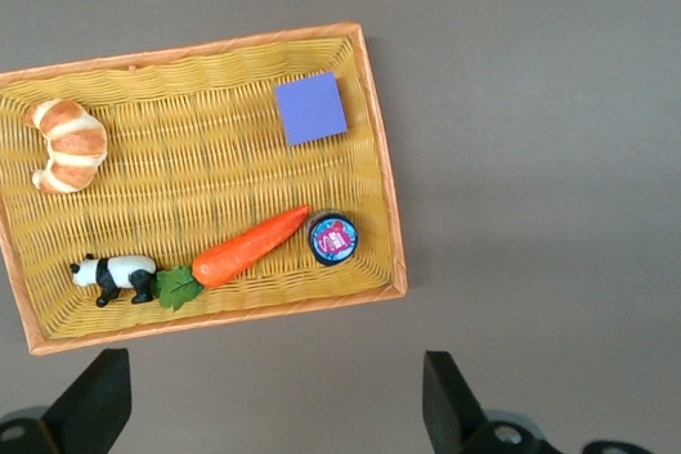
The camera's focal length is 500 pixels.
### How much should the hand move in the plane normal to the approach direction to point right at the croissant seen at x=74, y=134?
Left: 22.6 cm, up: 9.0 cm.

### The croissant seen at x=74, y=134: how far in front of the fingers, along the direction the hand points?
34.5 cm.

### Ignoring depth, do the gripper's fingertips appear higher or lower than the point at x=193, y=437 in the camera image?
Higher.

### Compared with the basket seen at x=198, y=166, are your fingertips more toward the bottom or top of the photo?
Bottom.

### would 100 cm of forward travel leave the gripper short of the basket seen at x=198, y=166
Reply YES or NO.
NO.

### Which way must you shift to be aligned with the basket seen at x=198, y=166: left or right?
Left.

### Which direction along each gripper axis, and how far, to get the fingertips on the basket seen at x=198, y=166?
Left: 11.2 cm, up: 5.6 cm, forward: 39.8 cm.

